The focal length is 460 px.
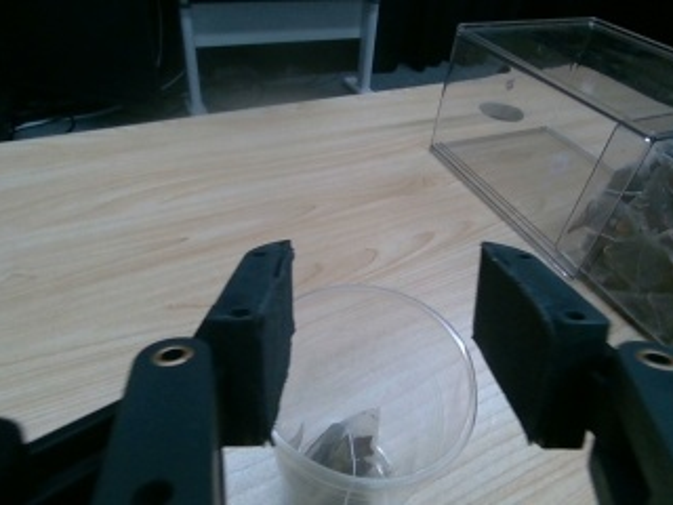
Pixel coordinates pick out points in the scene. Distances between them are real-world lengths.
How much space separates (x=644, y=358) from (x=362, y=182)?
32.6 centimetres

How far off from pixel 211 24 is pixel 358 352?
66.20 inches

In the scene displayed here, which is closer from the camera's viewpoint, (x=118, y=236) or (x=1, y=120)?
(x=118, y=236)

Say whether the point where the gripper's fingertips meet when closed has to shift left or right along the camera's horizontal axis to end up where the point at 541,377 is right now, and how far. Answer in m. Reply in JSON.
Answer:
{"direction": "right", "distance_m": 0.023}

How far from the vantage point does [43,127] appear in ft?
5.169

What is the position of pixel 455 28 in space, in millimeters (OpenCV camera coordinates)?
(574, -1081, 2188)

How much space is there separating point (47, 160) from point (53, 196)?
0.175 feet

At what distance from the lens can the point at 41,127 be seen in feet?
5.167

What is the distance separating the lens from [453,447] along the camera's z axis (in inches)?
4.75

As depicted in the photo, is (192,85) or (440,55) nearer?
(192,85)

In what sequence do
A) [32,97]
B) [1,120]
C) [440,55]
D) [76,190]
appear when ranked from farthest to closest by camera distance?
[440,55], [32,97], [1,120], [76,190]

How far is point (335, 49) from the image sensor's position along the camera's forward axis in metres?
2.098

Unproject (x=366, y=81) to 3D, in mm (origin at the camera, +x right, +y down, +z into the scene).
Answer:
(128, -717, 1908)

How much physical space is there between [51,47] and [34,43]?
5.6 cm

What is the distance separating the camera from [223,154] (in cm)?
39.4

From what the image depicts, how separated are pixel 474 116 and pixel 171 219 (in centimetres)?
24.5

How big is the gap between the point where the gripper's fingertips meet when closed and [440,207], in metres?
0.265

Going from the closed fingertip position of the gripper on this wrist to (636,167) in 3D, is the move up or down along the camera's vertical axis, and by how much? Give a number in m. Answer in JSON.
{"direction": "up", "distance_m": 0.055}

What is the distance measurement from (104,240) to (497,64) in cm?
30.1

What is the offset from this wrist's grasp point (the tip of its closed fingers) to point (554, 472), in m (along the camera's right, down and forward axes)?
(0.093, 0.097, 0.100)

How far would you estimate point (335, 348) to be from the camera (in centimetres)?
16.9

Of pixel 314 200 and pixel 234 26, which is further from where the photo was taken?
pixel 234 26

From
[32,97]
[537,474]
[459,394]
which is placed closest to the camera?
[459,394]

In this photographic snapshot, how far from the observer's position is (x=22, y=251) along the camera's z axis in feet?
0.959

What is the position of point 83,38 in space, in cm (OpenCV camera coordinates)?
(-77.5, -65.3, 139.4)

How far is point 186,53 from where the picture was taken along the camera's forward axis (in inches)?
61.67

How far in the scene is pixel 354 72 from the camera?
2.153 m
